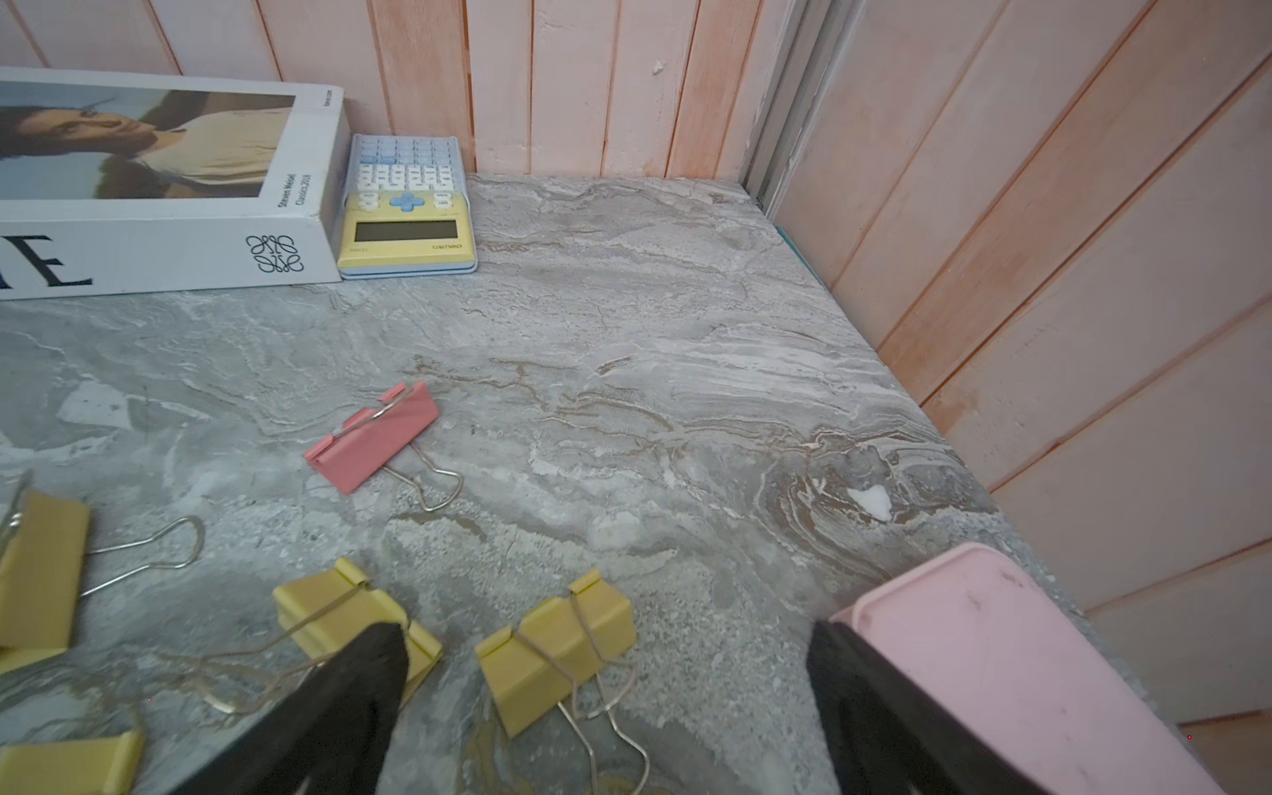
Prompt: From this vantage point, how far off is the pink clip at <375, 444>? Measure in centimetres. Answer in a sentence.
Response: The pink clip at <375, 444> has a depth from the camera of 19.2 centimetres.

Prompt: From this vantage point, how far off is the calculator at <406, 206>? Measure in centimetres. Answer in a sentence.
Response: The calculator at <406, 206> has a depth from the camera of 29.9 centimetres.

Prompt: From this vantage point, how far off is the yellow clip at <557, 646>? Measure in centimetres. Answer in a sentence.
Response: The yellow clip at <557, 646> has a depth from the camera of 14.8 centimetres.

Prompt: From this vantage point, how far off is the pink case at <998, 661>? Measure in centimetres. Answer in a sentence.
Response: The pink case at <998, 661> has a depth from the camera of 15.3 centimetres.

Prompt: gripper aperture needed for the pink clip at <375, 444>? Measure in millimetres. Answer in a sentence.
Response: The pink clip at <375, 444> measures 23 millimetres across.

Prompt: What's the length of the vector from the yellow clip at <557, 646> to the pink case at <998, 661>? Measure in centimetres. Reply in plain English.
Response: Straight-line distance, the yellow clip at <557, 646> to the pink case at <998, 661>: 15.2 centimetres.

